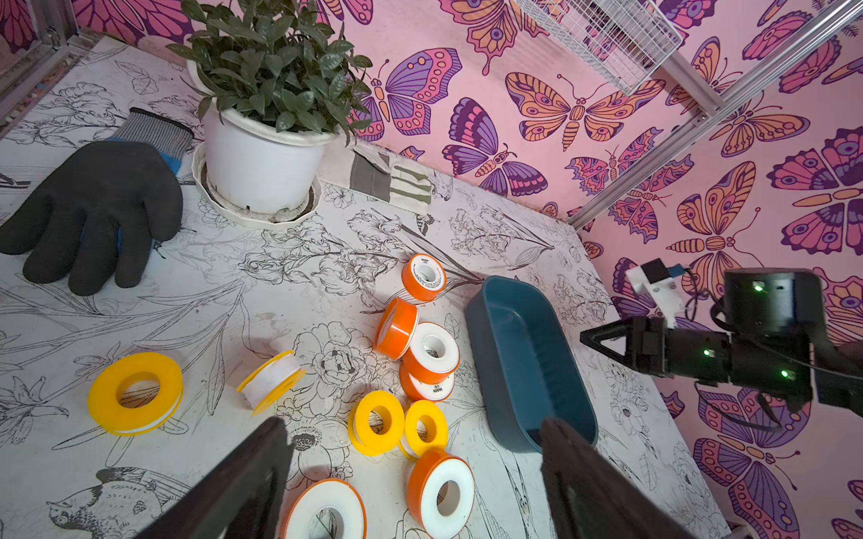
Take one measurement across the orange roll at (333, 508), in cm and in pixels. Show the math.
True span: about 6.4 cm
Opposite edges: (291, 508), (364, 508)
Span in the image = 364 - 291 = 73 px
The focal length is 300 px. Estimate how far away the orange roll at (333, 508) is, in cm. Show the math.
Distance from the camera = focal length * true span / span in the image = 300 * 6.4 / 73 = 26.3 cm
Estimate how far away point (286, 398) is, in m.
0.318
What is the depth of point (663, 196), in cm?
79.5
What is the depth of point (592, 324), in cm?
68.2
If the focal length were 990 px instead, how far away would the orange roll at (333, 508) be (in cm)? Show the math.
Distance from the camera = focal length * true span / span in the image = 990 * 6.4 / 73 = 86.8 cm
